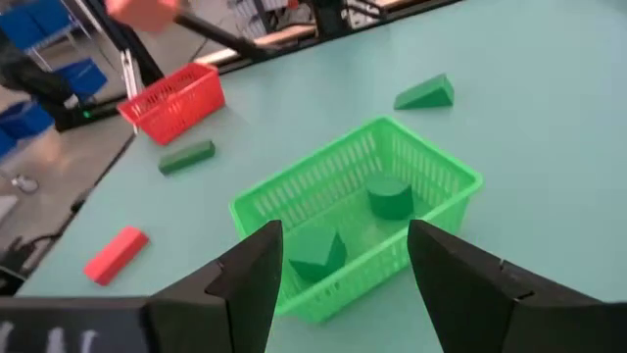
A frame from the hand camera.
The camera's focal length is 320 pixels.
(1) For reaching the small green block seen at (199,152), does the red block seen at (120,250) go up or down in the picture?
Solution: Up
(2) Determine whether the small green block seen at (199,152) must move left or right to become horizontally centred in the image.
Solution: Right
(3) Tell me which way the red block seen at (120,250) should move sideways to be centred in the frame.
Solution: Right
